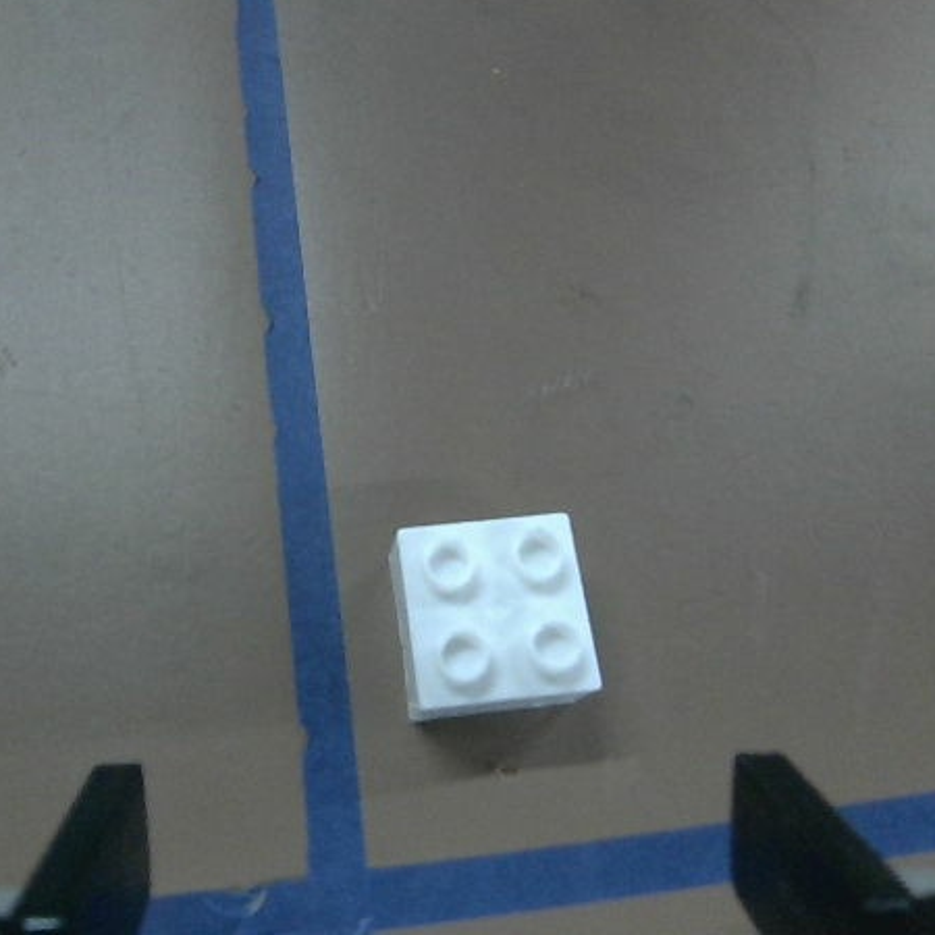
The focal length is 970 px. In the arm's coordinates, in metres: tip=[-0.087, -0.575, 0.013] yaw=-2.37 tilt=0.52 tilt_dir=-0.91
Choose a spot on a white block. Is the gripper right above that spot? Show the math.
White block: at (489, 593)
Going straight down, the gripper lands at: (421, 790)
Error right in the image ≈ 0.011 m
Error up in the image ≈ 0.031 m
Image right, in the arm's axes = (cos(yaw), sin(yaw)) = (cos(-2.37), sin(-2.37)) = (-0.717, -0.697)
Image up, in the arm's axes = (-sin(yaw), cos(yaw)) = (0.697, -0.717)
Move = error right * image right + error up * image up = 0.011 * (-0.717, -0.697) + 0.031 * (0.697, -0.717) = (0.014, -0.030) m
Target = tip + move = (-0.087, -0.575) + (0.014, -0.030) = (-0.073, -0.605) m
Length of the move = sqrt(0.014^2 + (-0.030)^2) = 0.033 m
Lined up (within 0.02 m)? 0.033 >= 0.02, so no
